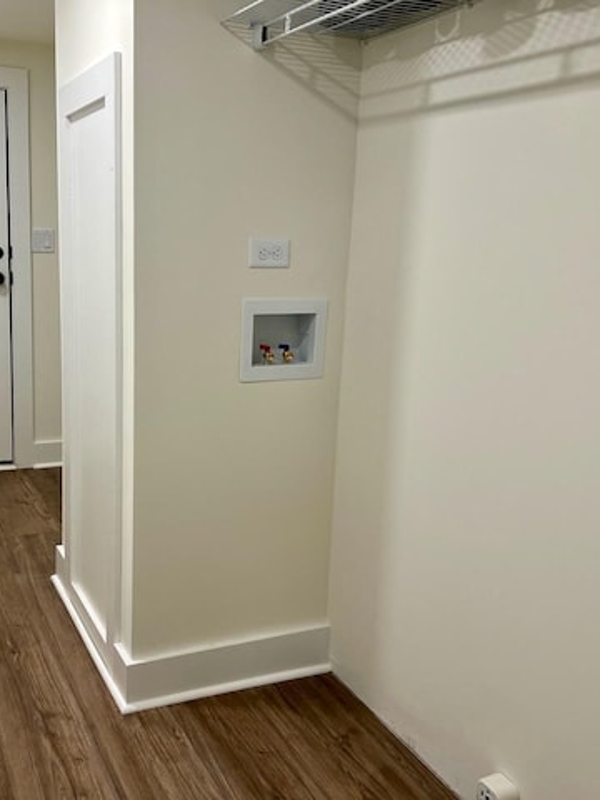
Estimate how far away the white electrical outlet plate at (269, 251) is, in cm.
216.4
